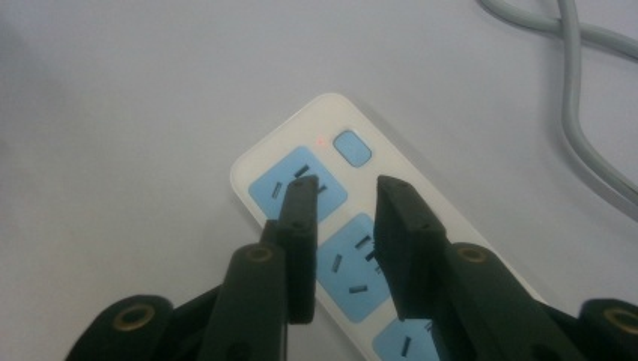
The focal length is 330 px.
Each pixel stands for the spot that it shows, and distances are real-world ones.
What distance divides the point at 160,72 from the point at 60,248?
11.7 centimetres

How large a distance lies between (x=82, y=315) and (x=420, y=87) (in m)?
0.222

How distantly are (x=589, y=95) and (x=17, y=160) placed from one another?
1.098 ft

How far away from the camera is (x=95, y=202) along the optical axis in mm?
185

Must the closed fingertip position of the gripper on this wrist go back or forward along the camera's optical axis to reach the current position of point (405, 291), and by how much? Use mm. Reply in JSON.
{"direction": "back", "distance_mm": 35}

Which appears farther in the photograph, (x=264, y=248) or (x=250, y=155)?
(x=250, y=155)

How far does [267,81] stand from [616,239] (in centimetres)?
20.4

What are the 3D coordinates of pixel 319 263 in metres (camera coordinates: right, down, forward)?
(0.001, 0.036, 0.139)

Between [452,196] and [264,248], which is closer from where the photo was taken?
[264,248]

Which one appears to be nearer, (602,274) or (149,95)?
(602,274)

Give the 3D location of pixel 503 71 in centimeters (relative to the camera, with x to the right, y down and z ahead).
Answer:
(10.8, -6.3, 18.9)

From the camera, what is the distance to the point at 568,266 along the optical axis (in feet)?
0.526

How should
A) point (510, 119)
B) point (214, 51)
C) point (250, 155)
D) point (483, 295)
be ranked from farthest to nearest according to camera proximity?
point (214, 51)
point (510, 119)
point (250, 155)
point (483, 295)

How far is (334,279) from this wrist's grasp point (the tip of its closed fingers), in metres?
0.043

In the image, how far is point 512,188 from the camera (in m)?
0.172

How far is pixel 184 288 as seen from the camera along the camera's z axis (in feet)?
0.556

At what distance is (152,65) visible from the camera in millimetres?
206

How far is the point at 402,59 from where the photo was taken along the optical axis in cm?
19.6

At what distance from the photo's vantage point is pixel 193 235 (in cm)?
17.6

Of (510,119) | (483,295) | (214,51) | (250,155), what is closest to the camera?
(483,295)

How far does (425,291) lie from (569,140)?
15.3 centimetres

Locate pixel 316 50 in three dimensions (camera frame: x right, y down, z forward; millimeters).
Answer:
(-1, -80, 201)

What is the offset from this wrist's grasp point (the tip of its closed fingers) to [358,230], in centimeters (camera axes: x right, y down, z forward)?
(0.9, 1.5, 2.9)

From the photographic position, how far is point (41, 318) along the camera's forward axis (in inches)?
6.69

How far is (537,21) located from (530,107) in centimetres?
5.4

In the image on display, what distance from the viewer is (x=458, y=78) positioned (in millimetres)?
190

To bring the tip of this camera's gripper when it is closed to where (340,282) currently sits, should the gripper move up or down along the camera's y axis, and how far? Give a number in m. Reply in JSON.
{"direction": "down", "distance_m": 0.036}
